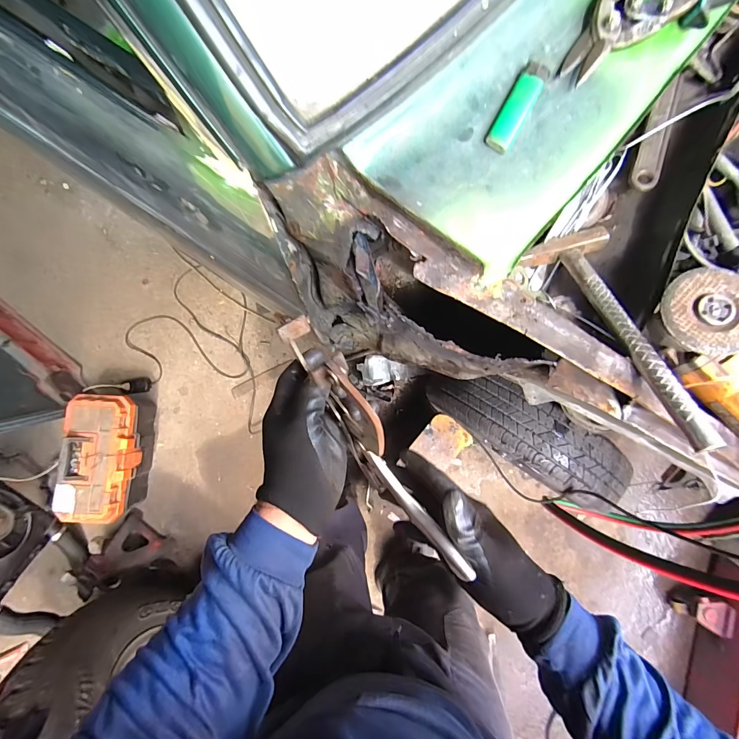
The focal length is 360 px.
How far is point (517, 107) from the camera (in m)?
0.315
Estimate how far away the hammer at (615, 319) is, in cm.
37.7
